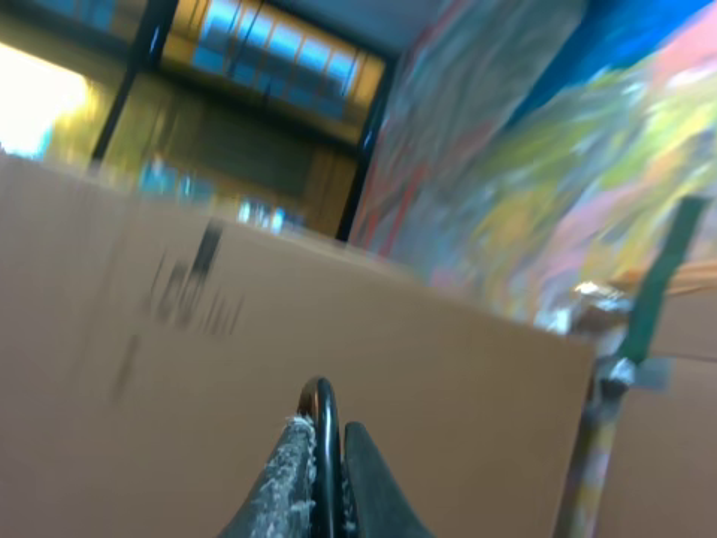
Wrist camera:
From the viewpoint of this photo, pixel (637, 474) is 67.2 cm away.
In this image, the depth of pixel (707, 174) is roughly 71.5 cm.
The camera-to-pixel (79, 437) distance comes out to 50.7 cm.
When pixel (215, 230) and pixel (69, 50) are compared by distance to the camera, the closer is pixel (215, 230).
